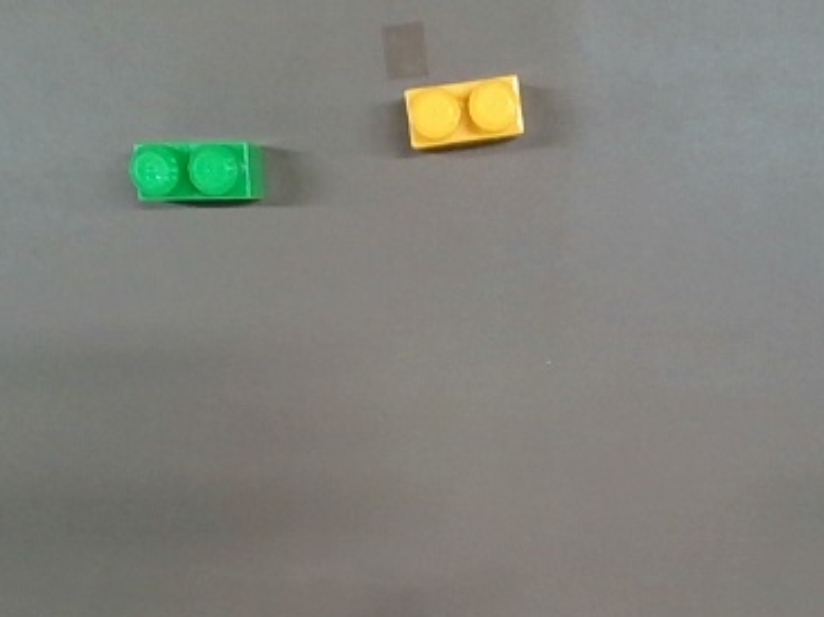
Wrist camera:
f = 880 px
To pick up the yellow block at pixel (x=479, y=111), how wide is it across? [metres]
Approx. 0.033 m
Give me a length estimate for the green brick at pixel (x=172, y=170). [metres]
Approx. 0.070 m
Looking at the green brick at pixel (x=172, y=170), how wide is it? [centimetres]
Approx. 3.2 cm
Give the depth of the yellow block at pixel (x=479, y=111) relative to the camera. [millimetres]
Approx. 472 mm
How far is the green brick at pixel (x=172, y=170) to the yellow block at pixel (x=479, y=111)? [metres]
Approx. 0.168 m
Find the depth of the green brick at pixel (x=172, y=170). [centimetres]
Approx. 46.8 cm
